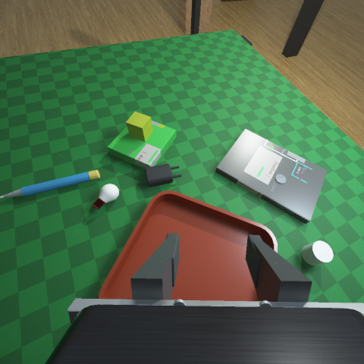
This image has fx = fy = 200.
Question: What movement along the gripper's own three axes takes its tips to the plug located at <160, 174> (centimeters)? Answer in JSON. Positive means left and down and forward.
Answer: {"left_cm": 7.8, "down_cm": -0.1, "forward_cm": 20.9}

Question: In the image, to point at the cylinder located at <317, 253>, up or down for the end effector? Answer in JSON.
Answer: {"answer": "down"}

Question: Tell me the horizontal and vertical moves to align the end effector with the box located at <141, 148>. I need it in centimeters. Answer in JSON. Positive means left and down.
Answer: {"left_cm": 11.7, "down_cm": -4.1}

